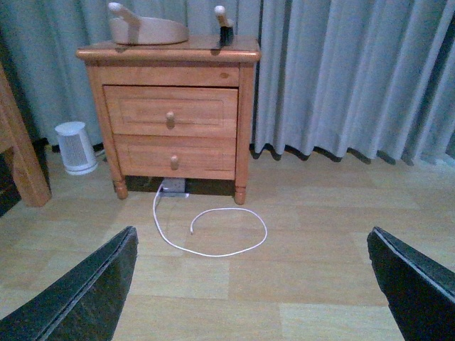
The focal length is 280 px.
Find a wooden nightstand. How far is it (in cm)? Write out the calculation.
Position in the image: (174, 103)
Edge pixels: (97, 113), (250, 120)
Apparent size = √((250 − 97)² + (120 − 113)²) = 153 px
True size ≈ 44.5 cm
Distance from the camera = focal length × true size ÷ apparent size = 280 × 44.5 ÷ 153 = 81.4 cm
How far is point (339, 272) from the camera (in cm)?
75.9
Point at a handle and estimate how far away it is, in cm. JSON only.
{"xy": [122, 13], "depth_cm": 70.6}
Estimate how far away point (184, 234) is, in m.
0.870
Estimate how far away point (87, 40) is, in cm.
96.4
